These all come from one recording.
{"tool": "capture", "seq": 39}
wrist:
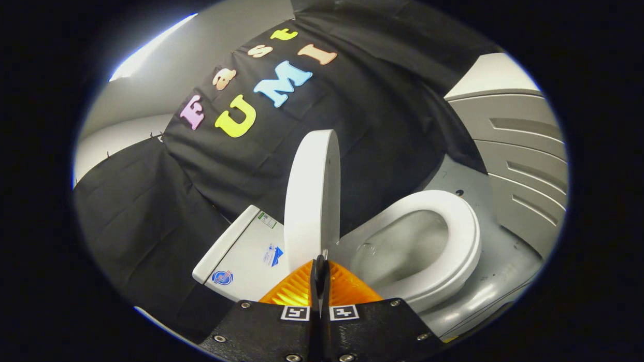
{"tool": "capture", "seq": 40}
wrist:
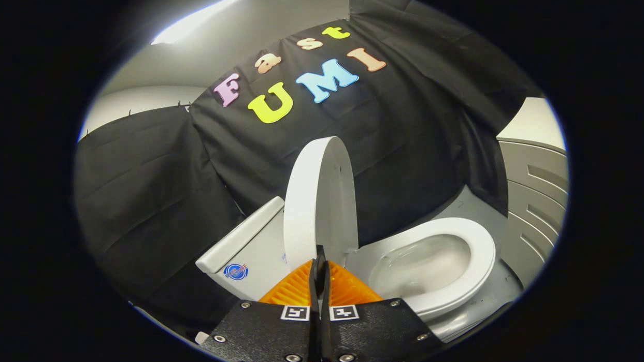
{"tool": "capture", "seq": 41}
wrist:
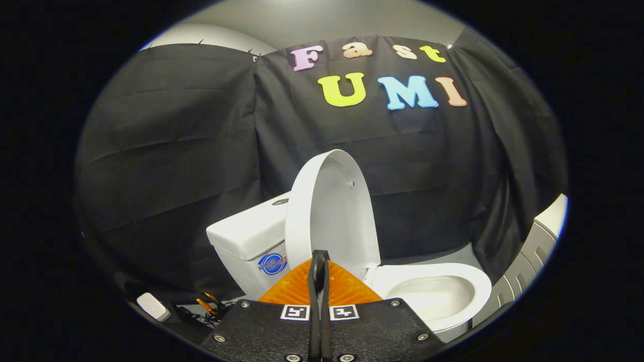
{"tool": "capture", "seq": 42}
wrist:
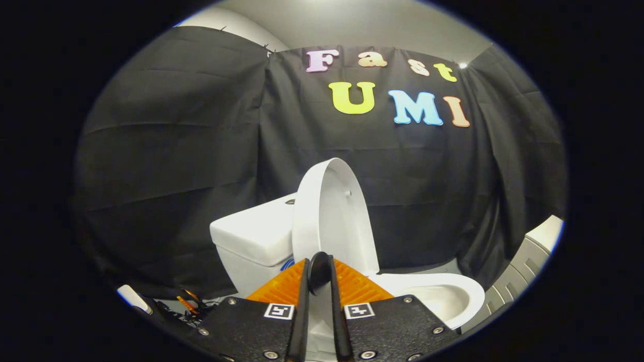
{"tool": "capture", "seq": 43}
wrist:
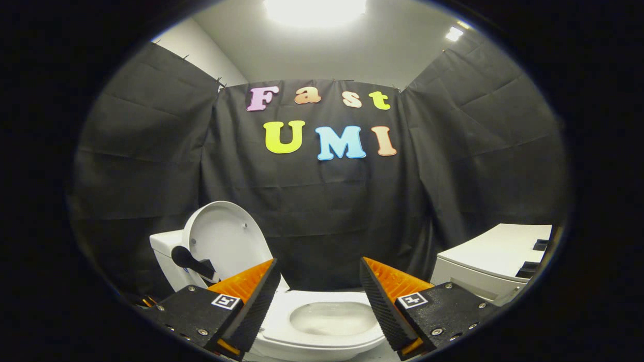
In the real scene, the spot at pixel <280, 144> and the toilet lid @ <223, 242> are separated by 0.94 m, point to point.
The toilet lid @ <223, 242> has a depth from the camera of 0.37 m.
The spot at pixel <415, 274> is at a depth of 0.95 m.
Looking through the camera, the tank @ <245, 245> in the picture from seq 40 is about 0.31 m away.
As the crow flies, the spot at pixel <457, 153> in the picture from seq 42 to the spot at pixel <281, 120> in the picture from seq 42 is 1.19 m.
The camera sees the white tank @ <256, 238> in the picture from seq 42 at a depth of 0.16 m.
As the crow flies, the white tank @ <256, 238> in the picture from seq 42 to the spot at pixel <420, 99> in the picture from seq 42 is 1.28 m.
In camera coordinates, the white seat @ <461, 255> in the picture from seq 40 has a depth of 0.26 m.
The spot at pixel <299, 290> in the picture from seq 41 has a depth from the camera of 0.08 m.
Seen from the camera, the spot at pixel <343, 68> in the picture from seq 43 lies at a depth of 1.91 m.
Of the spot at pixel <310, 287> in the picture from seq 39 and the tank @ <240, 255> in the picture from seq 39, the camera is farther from the tank @ <240, 255> in the picture from seq 39.
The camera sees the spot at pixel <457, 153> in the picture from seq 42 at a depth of 0.86 m.
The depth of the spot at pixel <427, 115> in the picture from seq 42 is 0.91 m.
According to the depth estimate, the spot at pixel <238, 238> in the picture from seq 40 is 0.31 m from the camera.
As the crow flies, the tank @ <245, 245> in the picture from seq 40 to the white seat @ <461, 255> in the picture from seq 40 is 0.50 m.
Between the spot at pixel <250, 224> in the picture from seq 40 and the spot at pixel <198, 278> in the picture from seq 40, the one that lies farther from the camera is the spot at pixel <198, 278> in the picture from seq 40.
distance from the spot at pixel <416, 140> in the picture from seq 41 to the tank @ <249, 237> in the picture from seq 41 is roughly 1.03 m
